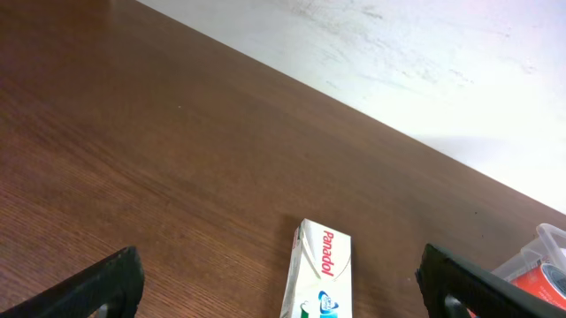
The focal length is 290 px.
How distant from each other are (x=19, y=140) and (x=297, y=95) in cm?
41.0

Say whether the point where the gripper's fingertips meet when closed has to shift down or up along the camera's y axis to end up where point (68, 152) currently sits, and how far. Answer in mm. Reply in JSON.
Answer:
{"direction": "up", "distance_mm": 41}

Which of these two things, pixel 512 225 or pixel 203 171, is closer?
pixel 203 171

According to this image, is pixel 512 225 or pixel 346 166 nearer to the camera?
pixel 346 166

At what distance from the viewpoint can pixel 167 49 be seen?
19.86 inches

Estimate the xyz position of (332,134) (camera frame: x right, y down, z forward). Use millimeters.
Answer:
(81, -42, 486)

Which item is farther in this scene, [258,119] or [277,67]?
[277,67]

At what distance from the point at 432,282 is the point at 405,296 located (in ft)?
0.782

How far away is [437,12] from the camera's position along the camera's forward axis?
18.70 inches

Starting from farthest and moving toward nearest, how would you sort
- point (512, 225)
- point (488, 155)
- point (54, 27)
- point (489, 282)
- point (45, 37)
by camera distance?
point (488, 155), point (512, 225), point (54, 27), point (45, 37), point (489, 282)

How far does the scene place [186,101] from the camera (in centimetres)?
40.8

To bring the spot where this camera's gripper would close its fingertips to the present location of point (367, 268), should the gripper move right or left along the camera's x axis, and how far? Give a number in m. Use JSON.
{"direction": "right", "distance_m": 0.088}

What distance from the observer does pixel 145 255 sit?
0.747ft

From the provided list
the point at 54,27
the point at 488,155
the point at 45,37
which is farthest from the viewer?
the point at 488,155

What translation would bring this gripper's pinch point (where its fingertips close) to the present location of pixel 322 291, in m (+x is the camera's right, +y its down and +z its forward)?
(0.032, 0.071, 0.133)

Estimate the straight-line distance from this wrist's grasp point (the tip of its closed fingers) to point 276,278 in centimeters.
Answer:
17.4

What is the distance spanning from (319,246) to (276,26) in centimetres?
46.0

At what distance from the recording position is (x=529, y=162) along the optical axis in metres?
0.553

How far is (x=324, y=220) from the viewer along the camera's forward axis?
329mm

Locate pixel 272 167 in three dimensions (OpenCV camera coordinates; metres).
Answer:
(-0.014, 0.010, 0.367)

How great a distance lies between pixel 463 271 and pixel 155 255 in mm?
223

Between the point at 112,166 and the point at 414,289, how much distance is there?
1.091 ft

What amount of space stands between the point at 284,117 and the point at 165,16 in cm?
38.3

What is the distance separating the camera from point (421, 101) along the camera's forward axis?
556mm

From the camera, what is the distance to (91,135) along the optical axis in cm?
29.9

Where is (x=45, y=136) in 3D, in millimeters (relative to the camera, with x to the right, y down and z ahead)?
(-233, -23, 277)

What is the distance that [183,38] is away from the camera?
56.4 centimetres
